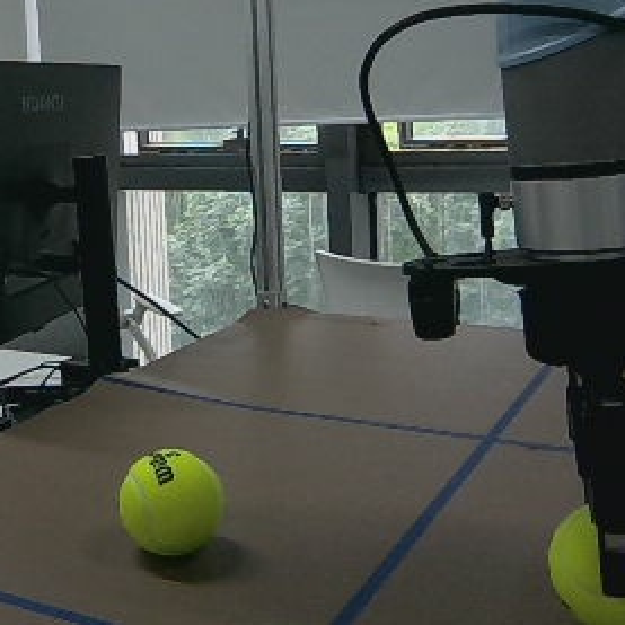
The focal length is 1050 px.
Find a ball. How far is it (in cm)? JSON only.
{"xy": [170, 495], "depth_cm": 66.9}
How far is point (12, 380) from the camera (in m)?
1.48
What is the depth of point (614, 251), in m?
0.54
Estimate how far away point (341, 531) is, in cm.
71.7
